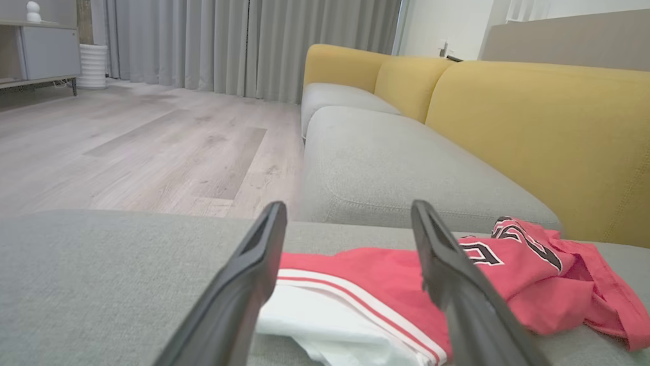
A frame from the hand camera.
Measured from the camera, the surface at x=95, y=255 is one foot away.
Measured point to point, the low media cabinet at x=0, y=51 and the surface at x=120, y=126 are three feet apart.
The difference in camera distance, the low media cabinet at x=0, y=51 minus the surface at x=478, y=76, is two feet.
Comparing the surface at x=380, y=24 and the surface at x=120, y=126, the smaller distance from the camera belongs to the surface at x=120, y=126.
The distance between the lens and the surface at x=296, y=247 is one foot.
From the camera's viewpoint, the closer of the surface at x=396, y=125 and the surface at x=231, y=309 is the surface at x=231, y=309.
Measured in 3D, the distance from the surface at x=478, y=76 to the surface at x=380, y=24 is eight feet.
